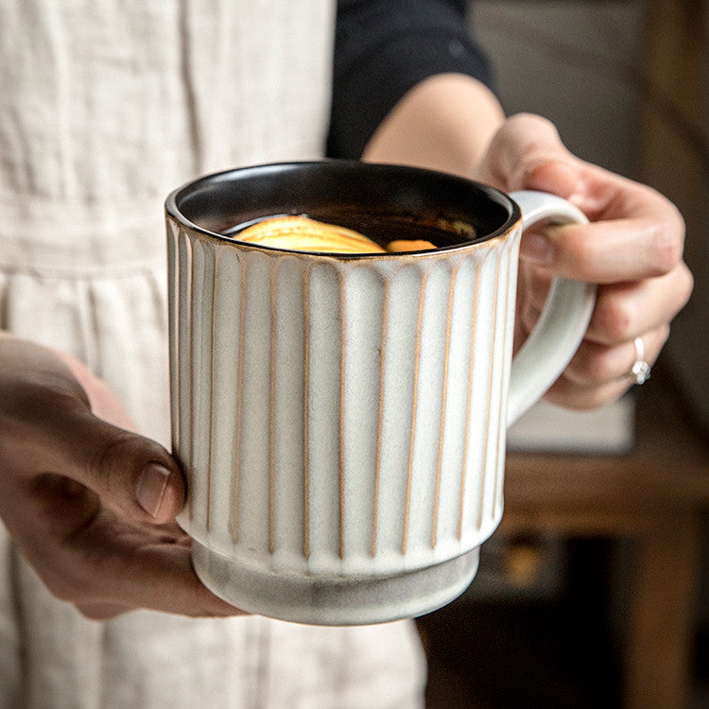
[INFO] depth to the mug rim: 381 millimeters
[INFO] closer to viewer the lemon slice at pixel (307, 235) vs the ring on finger at pixel (639, 364): the lemon slice
[INFO] the mug rim max extent: 84 millimeters
